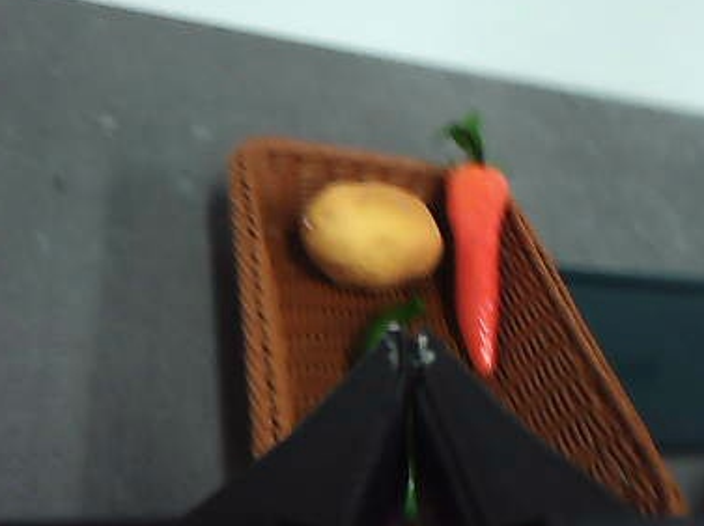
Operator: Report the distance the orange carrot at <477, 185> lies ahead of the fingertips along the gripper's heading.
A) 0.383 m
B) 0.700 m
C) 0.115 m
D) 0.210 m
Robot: A) 0.383 m
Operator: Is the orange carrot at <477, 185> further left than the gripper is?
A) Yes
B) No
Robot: B) No
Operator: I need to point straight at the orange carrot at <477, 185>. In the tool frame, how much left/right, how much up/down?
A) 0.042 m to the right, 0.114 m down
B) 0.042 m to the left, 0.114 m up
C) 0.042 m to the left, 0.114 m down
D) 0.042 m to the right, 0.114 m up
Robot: A) 0.042 m to the right, 0.114 m down
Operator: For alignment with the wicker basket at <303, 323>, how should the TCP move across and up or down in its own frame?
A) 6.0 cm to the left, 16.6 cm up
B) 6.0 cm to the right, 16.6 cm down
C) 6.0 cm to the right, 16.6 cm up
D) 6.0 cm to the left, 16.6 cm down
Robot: D) 6.0 cm to the left, 16.6 cm down
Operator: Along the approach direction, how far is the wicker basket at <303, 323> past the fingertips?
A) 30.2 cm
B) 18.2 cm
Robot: A) 30.2 cm
